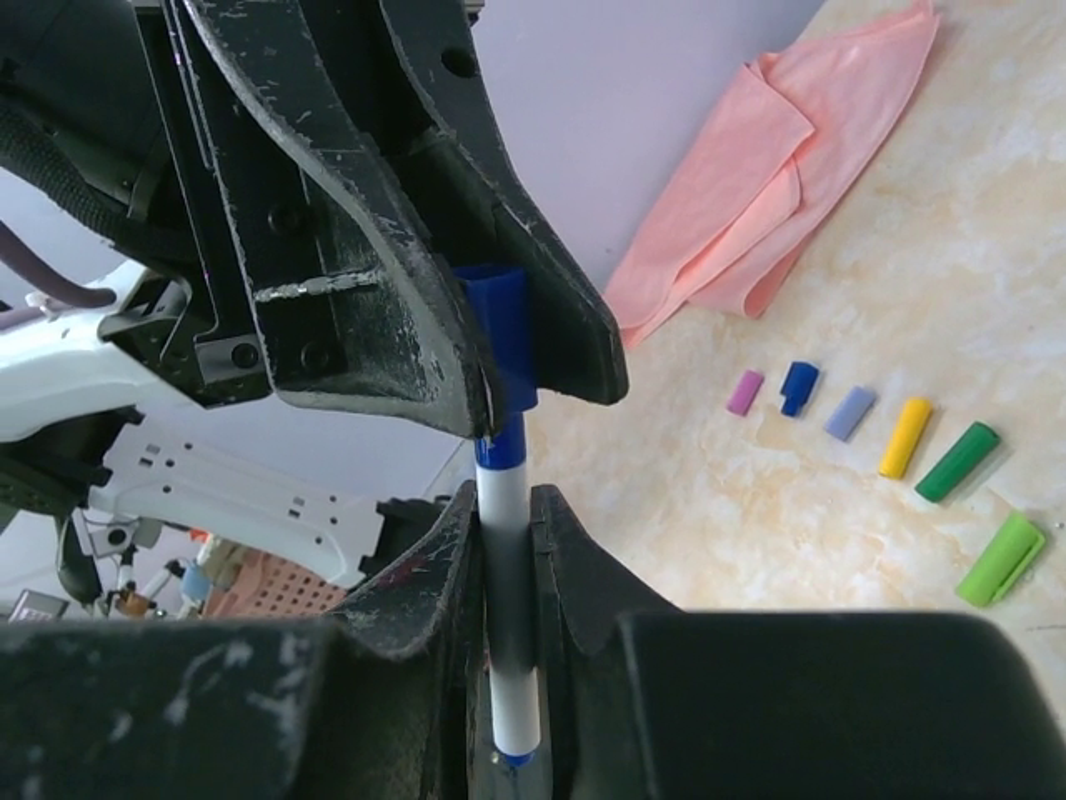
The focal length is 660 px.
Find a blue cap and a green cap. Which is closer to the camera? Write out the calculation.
Blue cap: at (801, 375), depth ≈ 39.6 cm
Green cap: at (978, 440), depth ≈ 29.0 cm
Depths: 29.0 < 39.6
Closer to the camera: green cap
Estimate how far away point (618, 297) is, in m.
0.655
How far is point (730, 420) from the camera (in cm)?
45.2
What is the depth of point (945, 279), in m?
0.351
